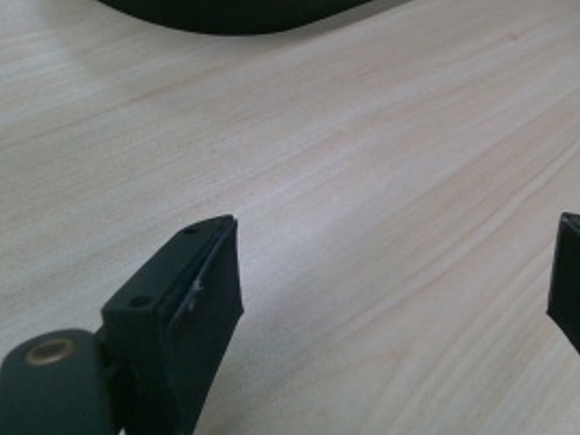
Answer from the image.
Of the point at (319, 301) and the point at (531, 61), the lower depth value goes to the point at (319, 301).
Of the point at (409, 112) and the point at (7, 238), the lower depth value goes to the point at (7, 238).
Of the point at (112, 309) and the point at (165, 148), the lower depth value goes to the point at (112, 309).
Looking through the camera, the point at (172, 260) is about 81 mm away.
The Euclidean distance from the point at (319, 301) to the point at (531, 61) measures 176 mm.
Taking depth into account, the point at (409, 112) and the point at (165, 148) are 98 mm apart.
